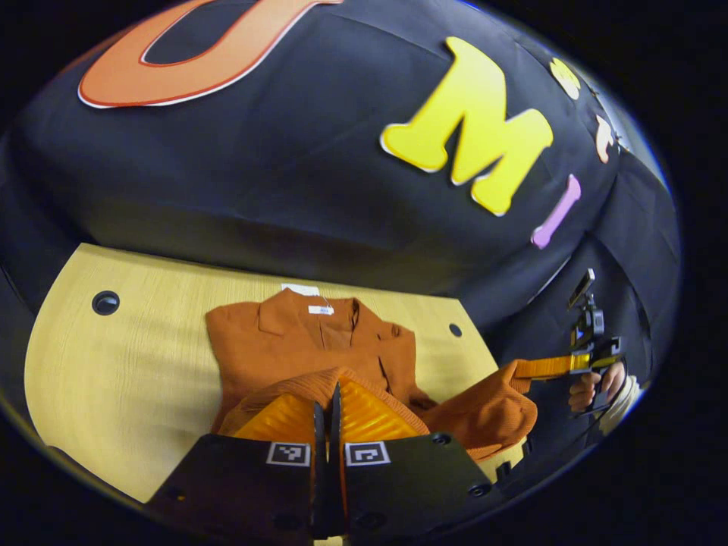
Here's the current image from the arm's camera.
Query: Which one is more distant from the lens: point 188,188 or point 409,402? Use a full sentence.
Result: Between point 409,402 and point 188,188, the one that lies farther from the camera is point 409,402.
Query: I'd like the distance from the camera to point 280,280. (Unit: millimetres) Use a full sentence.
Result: Looking through the camera, point 280,280 is about 436 mm away.
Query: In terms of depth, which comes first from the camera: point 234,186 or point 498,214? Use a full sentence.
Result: Between point 234,186 and point 498,214, the one that comes first in depth is point 234,186.
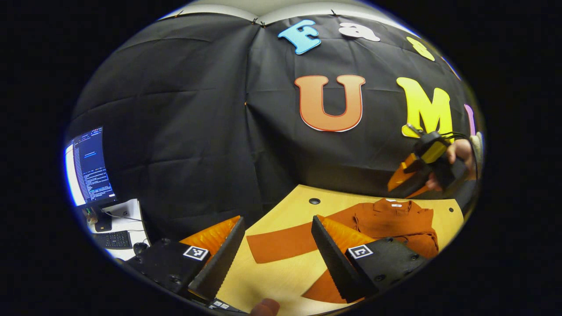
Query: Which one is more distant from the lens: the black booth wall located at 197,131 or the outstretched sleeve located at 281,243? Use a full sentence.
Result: Between the outstretched sleeve located at 281,243 and the black booth wall located at 197,131, the one that lies farther from the camera is the black booth wall.
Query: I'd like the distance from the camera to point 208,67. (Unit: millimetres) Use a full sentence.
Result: Looking through the camera, point 208,67 is about 465 mm away.
